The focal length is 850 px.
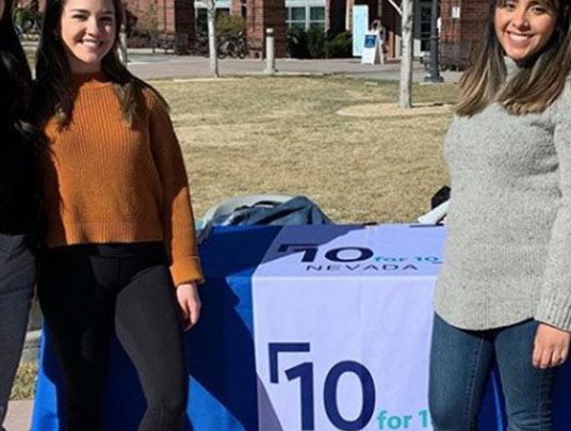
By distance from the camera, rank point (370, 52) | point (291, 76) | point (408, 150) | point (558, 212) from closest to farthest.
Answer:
point (558, 212)
point (408, 150)
point (291, 76)
point (370, 52)

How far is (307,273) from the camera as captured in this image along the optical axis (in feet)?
10.1

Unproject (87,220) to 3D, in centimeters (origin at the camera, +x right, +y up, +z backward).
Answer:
(-61, -1, -263)

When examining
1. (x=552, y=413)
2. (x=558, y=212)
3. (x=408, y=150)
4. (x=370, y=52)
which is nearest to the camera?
(x=558, y=212)

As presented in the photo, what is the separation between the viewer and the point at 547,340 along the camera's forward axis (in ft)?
7.80

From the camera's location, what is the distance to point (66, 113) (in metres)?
2.65

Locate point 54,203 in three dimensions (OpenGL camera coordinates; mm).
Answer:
(-707, 39, -2637)

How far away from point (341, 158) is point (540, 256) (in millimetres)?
8337

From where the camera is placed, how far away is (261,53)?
33.0 meters

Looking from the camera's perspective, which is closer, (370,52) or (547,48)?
(547,48)

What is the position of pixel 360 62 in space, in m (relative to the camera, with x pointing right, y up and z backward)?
(2.73, 5.56, -30.56)

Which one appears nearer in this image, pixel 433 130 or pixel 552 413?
pixel 552 413

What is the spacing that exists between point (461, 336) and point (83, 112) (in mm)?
1351

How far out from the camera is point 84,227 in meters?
2.64

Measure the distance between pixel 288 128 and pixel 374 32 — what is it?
17.0 metres

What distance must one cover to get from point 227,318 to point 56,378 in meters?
0.64

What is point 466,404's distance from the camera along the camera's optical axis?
2.61m

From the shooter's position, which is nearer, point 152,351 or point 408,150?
point 152,351

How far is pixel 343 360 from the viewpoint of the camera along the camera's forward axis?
10.1 ft

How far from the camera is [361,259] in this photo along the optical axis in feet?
10.7

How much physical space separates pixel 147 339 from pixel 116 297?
0.16 metres

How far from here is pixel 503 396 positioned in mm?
2933

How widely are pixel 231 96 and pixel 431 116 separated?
5.29 m
